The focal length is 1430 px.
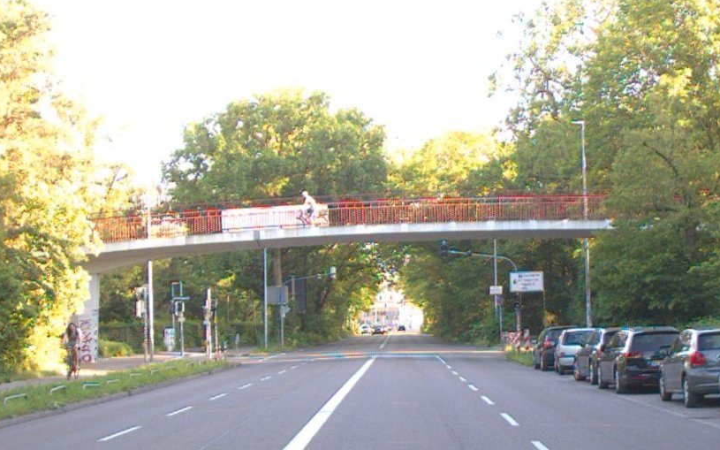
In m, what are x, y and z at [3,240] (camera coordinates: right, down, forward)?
(-10.88, 0.45, 44.19)

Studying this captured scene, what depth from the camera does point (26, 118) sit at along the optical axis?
5420 cm

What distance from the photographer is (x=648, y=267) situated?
53.7 meters

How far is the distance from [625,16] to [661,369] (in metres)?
49.7

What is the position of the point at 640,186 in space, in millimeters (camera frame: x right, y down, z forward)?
(10720, -1387, 54150)

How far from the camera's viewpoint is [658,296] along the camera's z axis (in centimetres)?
5358

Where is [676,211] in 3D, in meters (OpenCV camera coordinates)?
(13.08, -0.54, 58.73)

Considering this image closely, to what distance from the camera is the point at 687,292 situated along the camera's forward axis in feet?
178

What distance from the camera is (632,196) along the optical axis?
54.1 meters

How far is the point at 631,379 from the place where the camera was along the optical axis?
32509 millimetres

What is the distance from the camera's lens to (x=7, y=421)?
2618 centimetres

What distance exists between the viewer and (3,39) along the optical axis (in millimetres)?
53667

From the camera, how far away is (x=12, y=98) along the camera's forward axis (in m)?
52.3
